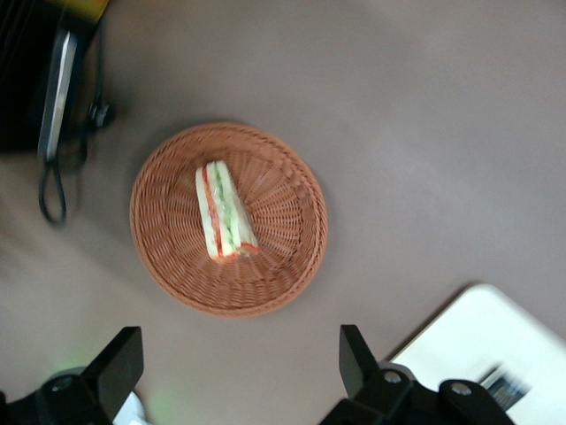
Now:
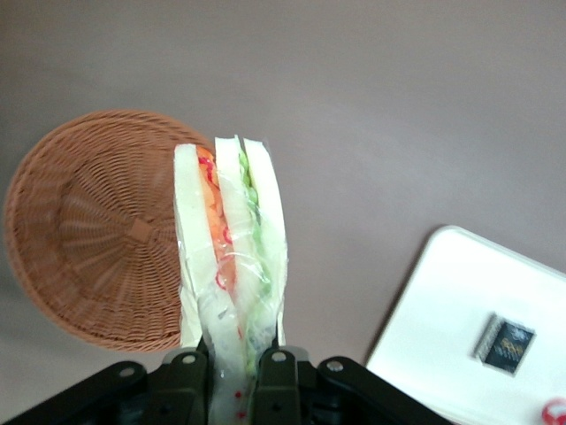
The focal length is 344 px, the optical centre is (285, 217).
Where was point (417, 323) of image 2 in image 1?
[430, 353]
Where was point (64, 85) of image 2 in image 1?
[201, 85]
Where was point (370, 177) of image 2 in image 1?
[430, 226]
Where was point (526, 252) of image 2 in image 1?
[546, 325]
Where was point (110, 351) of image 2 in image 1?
[179, 301]
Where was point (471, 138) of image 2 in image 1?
[531, 218]
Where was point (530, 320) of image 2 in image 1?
[529, 377]
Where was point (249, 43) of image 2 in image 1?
[363, 88]
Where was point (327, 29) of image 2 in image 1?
[434, 93]
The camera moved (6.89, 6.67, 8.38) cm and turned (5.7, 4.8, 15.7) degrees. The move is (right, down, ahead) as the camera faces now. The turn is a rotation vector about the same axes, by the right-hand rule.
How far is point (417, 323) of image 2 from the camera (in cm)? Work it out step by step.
In image 1: (430, 353)
Lens distortion: small
With the camera's turn undone = (430, 353) rotated by (-5.7, -4.8, -15.7) degrees = (438, 347)
Parallax in y = 347 − 323 = 24 px
Pixels from centre = 347 − 217 = 130 px
Depth = (focal length × move down − pixels from centre × move ahead) / parallax = (344 × 6.67 − 130 × 8.38) / 24 = (2294.48 − 1089.4) / 24 = 1205.08 / 24 = 50.2 cm
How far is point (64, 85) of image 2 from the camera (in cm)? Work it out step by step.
In image 1: (201, 85)
Lens distortion: small
With the camera's turn undone = (201, 85) rotated by (-5.7, -4.8, -15.7) degrees = (145, 151)
Parallax in x = 145 − 64 = 81 px
Pixels from centre = 145 − 285 = -140 px
Depth = (focal length × move right − pixels from centre × move ahead) / parallax = (344 × 6.89 − (-140) × 8.38) / 81 = (2370.16 − (-1173.2)) / 81 = 3543.36 / 81 = 43.7 cm
